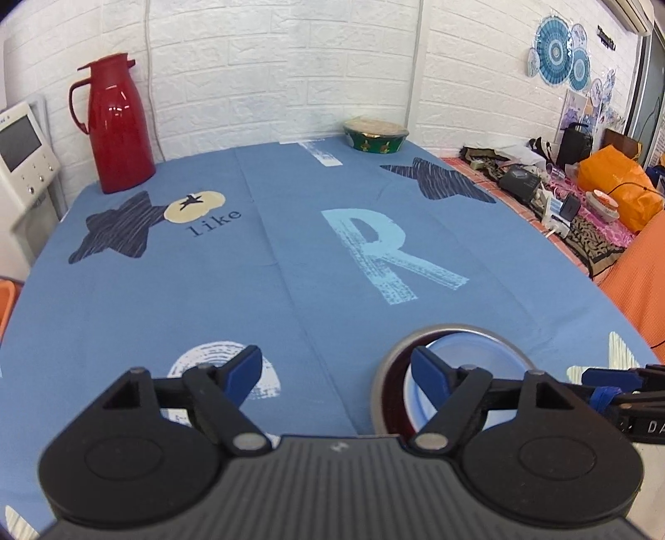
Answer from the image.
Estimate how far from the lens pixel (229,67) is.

21.5 inches

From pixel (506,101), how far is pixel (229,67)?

35.5 inches

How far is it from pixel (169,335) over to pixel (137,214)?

11.4 inches

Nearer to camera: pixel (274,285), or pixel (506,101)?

pixel (274,285)

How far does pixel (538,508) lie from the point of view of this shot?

1.4 inches

